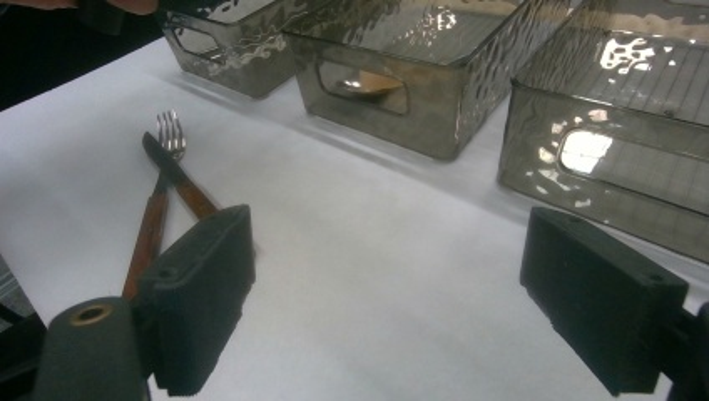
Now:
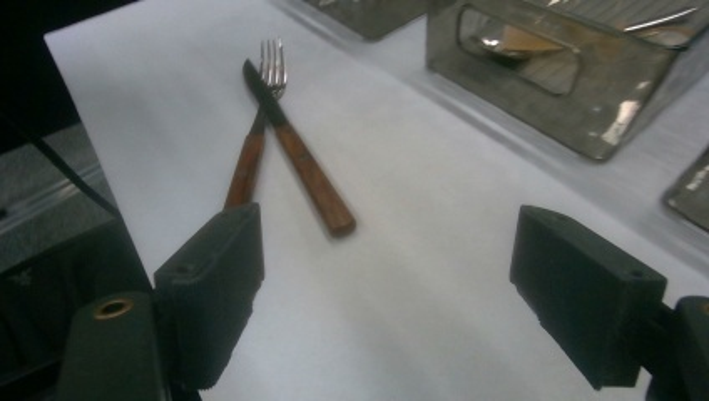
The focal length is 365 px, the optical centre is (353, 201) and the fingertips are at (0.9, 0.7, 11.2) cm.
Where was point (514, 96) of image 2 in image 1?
[377, 122]
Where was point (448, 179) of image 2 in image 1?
[333, 198]
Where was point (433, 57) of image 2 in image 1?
[311, 103]
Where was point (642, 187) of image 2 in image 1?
[483, 173]
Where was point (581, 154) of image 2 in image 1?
[434, 157]
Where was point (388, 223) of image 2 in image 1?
[284, 244]
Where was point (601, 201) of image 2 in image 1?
[454, 190]
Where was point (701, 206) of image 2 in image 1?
[522, 178]
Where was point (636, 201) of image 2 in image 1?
[479, 185]
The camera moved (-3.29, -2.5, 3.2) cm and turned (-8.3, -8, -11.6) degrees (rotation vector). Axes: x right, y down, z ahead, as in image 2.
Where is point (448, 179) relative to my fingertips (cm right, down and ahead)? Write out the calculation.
Same point in image 1: (333, 198)
Lens distortion: small
Without the rotation = (333, 198) rotated by (8.3, 8, 11.6) degrees = (390, 146)
Shift in x = 390 - 448 = -58 px
Pixels from centre = 390 - 353 = 37 px
Depth = (focal length * move right - pixels from centre * move ahead) / shift = (365 * (-3.29) - 37 * 3.2) / (-58) = (-1200.85 - 118.4) / (-58) = -1319.25 / (-58) = 22.7 cm
Right of the camera = (x - centre x) * depth / focal length = (448 - 353) * 22.7 / 365 = 5.9 cm
Down from the camera = (y - centre y) * depth / focal length = (179 - 201) * 22.7 / 365 = -1.4 cm
From the fingertips = (right, down, depth) - fingertips = (5.9, -1.4, 22.7) - (0.9, 0.7, 11.2) = (5.0, -2.1, 11.5) cm
Is that point where the fingertips would close? no
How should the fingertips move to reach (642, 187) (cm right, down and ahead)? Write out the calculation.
Same point in image 1: (483, 173)
Lens distortion: small
Without the rotation = (483, 173) rotated by (8.3, 8, 11.6) degrees = (555, 150)
Shift in x = 555 - 642 = -87 px
Pixels from centre = 555 - 353 = 202 px
Depth = (focal length * move right - pixels from centre * move ahead) / shift = (365 * (-3.29) - 202 * 3.2) / (-87) = (-1200.85 - 646.4) / (-87) = -1847.25 / (-87) = 21.2 cm
Right of the camera ≈ 17.0 cm
Down from the camera ≈ -0.8 cm
From the fingertips = (right, down, depth) - fingertips = (17.0, -0.8, 21.2) - (0.9, 0.7, 11.2) = (16.1, -1.5, 10.0) cm
Is that point where the fingertips would close? no
